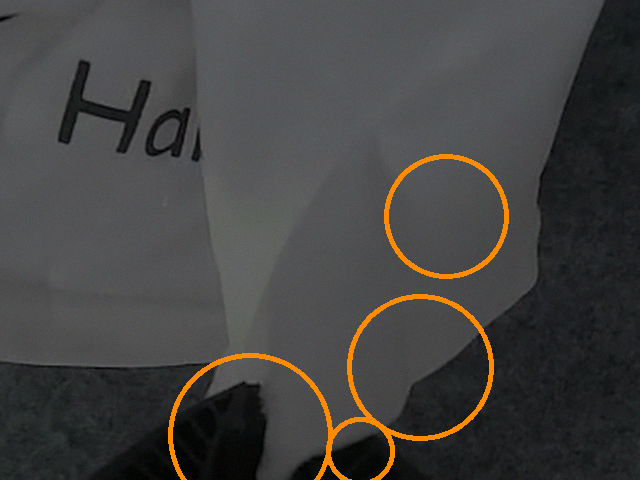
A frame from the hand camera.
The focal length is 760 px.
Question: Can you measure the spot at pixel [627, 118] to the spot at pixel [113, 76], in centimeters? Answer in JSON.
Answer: {"estimate_cm": 13.2}

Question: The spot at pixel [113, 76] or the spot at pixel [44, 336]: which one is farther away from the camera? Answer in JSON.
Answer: {"estimate": "spot at pixel [44, 336]"}

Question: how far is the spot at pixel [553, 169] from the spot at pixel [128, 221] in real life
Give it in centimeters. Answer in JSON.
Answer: {"estimate_cm": 11.3}

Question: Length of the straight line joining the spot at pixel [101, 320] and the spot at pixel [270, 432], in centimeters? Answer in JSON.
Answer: {"estimate_cm": 9.1}

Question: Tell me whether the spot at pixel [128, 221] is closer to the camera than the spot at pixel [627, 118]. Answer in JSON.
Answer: {"estimate": true}

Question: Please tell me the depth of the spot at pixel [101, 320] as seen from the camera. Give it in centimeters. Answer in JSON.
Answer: {"estimate_cm": 19.7}

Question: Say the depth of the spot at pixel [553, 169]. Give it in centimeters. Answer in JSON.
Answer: {"estimate_cm": 20.8}

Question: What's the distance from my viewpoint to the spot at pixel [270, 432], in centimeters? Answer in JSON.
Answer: {"estimate_cm": 12.1}

